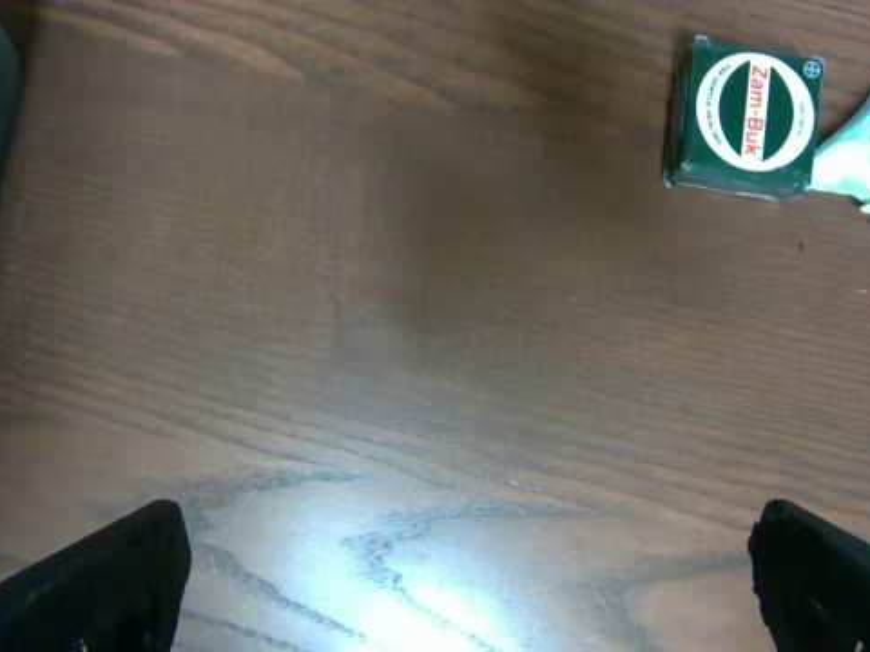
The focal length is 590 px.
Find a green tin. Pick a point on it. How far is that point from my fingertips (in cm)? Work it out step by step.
Where the fingertips would meet: at (459, 535), depth ≈ 9.5 cm
Green tin: at (744, 116), depth ≈ 26.5 cm
Forward = object depth − fingertip depth = 26.5 − 9.5 = 17.0 cm
Right of the fingertips ≈ 12.7 cm
Down from the fingertips ≈ -12.9 cm
Distance = √(forward² + right² + down²) = √(17.0² + 12.7² + (-12.9)²) = 24.8 cm
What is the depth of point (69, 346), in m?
0.277
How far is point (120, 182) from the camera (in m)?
0.283
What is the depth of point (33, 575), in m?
0.071
